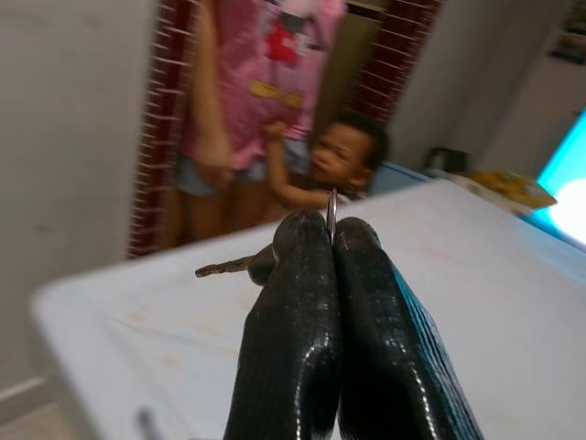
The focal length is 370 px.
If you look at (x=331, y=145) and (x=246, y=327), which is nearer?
(x=246, y=327)

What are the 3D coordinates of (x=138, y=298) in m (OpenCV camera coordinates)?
(-0.101, 0.055, 0.243)

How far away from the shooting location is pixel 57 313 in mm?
215

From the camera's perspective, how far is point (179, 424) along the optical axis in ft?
0.599

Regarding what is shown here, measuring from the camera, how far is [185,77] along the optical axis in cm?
67.5

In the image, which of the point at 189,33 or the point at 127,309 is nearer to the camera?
the point at 127,309

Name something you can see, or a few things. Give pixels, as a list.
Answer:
- keys (230,267)

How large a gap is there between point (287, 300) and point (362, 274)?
0.051 feet

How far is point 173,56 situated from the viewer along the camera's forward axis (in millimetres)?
637

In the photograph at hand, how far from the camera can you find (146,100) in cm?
65.6

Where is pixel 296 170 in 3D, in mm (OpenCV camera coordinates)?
(8, -99, 840)

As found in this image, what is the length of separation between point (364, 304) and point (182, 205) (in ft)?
2.683

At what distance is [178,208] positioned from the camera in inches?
33.45

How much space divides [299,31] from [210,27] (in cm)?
17.3

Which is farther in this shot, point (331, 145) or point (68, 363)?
point (331, 145)

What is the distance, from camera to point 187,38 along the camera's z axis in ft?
2.091

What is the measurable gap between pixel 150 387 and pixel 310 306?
0.566 ft

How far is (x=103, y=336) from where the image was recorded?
21.1cm
